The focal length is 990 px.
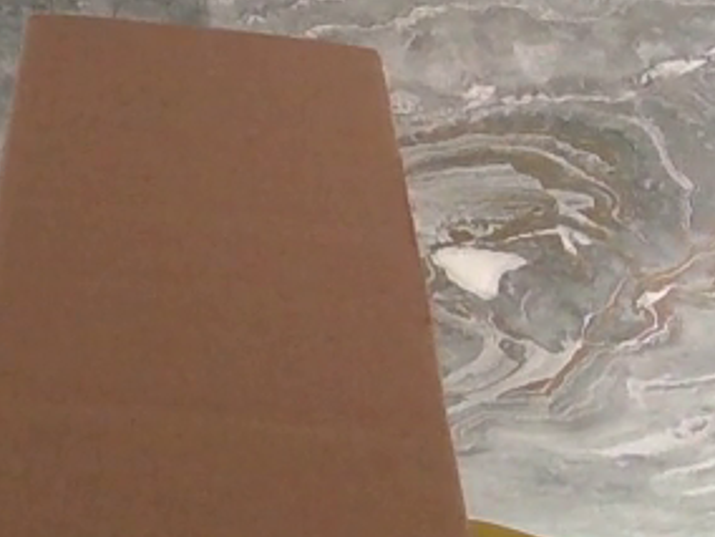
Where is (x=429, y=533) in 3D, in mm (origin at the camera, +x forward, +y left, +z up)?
(79, -5, -20)

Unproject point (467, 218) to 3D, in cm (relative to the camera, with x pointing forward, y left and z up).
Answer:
(21.6, -2.3, 1.1)

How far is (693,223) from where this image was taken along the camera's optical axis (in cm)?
19.5

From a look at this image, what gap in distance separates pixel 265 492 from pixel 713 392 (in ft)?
0.612

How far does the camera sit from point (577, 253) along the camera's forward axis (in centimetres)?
21.4

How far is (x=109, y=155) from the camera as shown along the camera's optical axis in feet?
0.298

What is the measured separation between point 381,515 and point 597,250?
14.2cm

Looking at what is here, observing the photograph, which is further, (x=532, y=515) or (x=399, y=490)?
(x=532, y=515)

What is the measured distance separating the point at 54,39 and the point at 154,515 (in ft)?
0.167

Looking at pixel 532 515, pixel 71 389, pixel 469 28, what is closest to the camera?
pixel 71 389

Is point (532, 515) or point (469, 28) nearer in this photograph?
point (469, 28)

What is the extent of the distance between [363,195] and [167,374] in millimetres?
27

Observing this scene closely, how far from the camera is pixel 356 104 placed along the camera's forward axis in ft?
0.334

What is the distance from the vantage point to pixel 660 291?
0.216 metres

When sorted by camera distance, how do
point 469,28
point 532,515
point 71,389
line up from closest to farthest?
point 71,389 → point 469,28 → point 532,515

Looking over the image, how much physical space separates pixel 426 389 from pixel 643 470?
0.218m

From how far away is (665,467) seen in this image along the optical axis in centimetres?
28.1

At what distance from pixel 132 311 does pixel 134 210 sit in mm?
11

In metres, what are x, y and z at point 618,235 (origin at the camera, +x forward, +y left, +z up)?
(0.205, -0.051, 0.007)

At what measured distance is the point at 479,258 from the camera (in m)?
0.227

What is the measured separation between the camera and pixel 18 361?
0.254ft

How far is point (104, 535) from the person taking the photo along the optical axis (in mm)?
72
